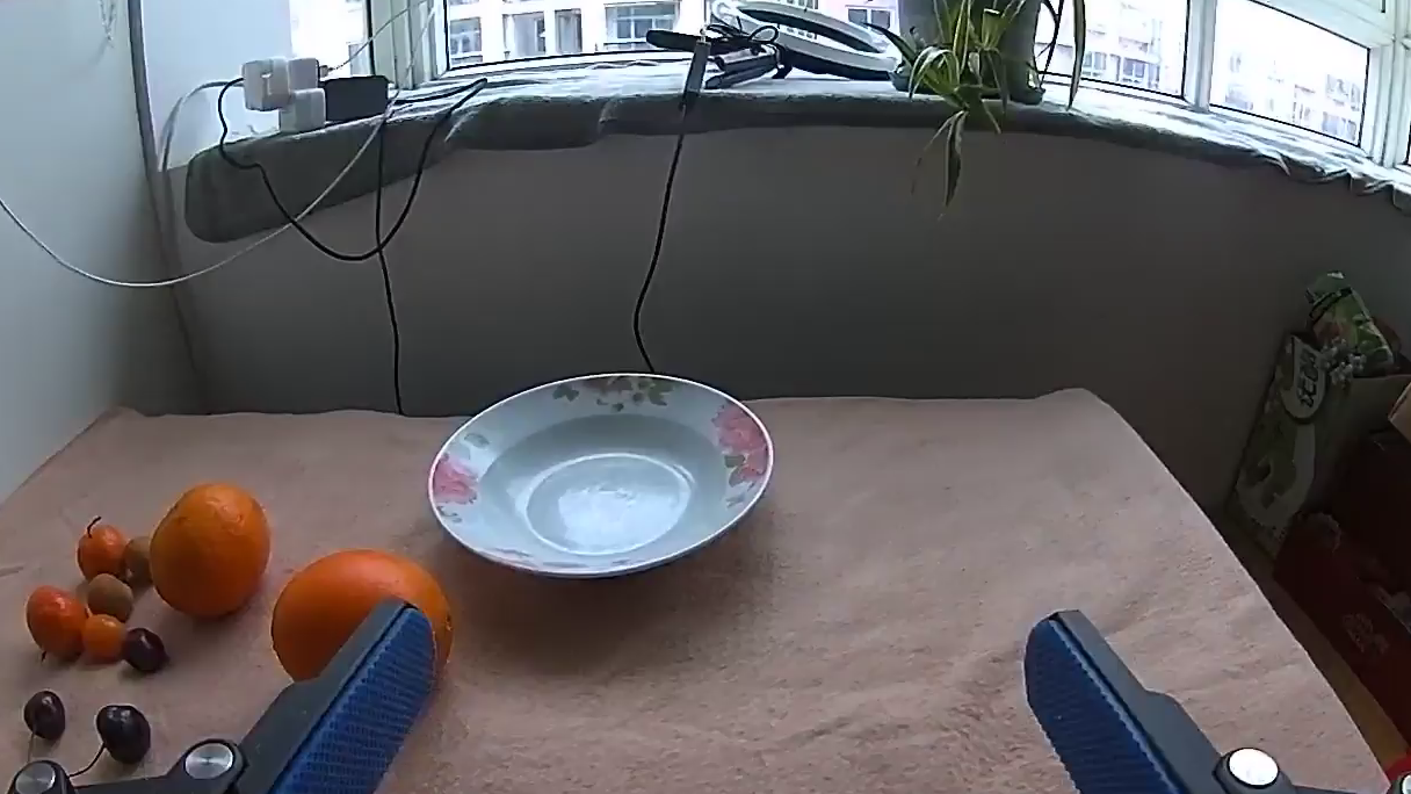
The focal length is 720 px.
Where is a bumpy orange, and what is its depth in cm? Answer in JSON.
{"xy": [212, 536], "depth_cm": 26.9}
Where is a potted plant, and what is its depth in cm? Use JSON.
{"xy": [967, 7], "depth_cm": 40.3}
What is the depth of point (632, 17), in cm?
118.4
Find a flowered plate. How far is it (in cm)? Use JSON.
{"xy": [587, 474], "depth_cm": 39.4}
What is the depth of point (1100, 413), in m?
0.448
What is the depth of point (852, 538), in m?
0.350
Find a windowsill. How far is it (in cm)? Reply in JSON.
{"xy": [561, 101], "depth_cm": 50.7}
